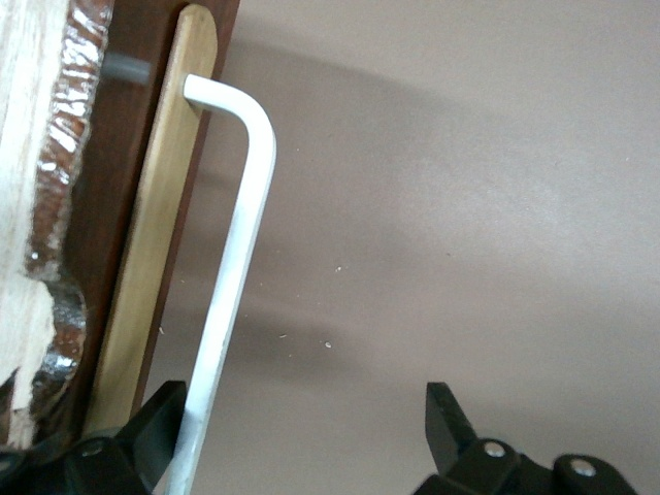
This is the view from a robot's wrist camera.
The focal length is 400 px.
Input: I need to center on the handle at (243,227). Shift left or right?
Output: left
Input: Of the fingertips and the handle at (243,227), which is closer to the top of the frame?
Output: the handle at (243,227)
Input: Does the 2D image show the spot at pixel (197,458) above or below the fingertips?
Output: below
